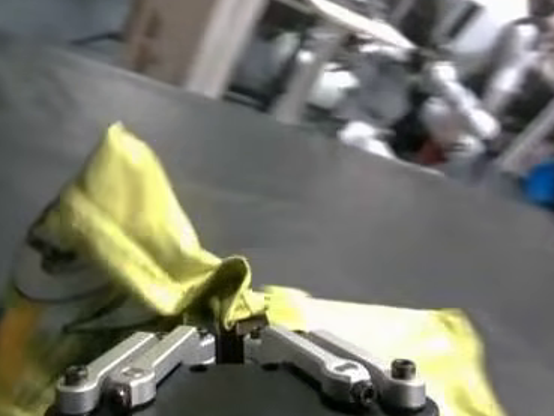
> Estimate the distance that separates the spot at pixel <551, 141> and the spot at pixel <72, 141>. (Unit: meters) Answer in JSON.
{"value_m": 4.459}
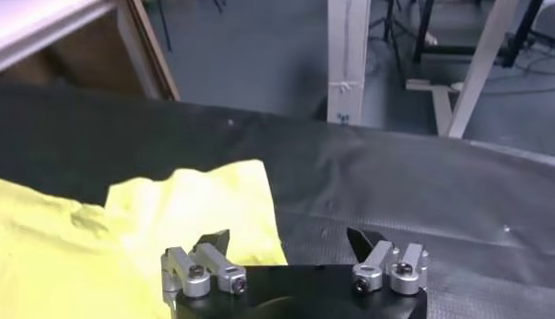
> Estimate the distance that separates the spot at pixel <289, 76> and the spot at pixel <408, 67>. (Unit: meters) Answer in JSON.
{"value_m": 0.726}
